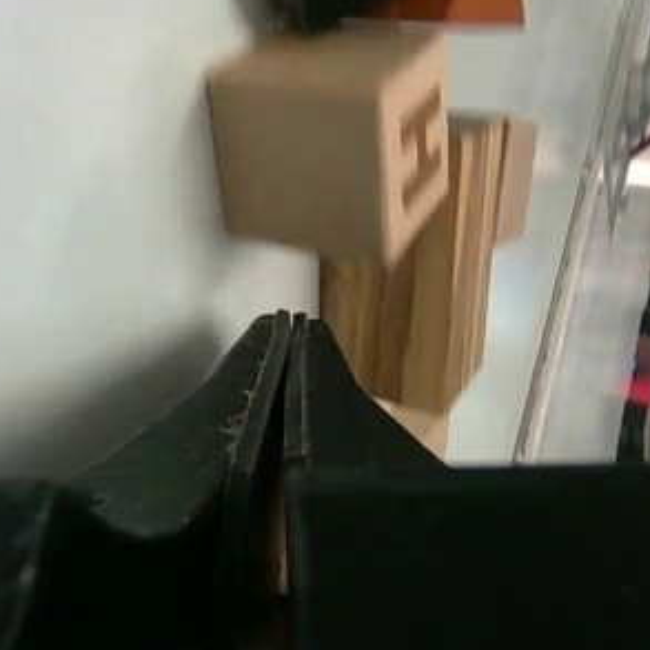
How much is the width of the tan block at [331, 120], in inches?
Around 1.5 in, I'd say.
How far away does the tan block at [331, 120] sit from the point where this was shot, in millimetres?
Estimated at 129 mm.
